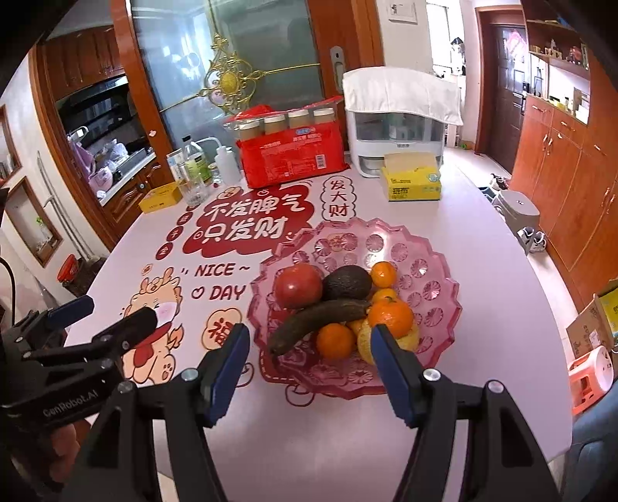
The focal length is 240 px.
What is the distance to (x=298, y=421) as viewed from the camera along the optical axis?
248 mm

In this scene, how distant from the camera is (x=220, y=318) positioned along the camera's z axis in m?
0.371

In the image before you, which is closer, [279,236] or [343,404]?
[343,404]

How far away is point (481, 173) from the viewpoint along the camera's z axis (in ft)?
6.274

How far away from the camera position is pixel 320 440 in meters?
0.227

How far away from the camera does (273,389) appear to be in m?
0.281

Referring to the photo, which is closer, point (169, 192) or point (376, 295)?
point (376, 295)

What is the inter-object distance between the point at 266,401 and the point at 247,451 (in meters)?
0.078

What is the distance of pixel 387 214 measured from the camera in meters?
0.481

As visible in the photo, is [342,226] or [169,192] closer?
[342,226]

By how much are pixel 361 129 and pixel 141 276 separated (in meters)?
0.647

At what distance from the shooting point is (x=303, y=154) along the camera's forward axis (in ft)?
1.918

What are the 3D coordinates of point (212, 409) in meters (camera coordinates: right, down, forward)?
(-0.034, 0.050, 0.067)

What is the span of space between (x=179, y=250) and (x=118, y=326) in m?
0.474

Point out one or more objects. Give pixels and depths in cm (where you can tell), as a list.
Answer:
- pink scalloped glass bowl [437,267]
- printed tabletop [483,309]: 29.9 cm

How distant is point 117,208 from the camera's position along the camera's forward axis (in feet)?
3.895

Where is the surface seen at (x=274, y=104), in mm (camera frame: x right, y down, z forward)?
(-115, -521, 629)

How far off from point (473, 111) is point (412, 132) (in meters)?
2.893
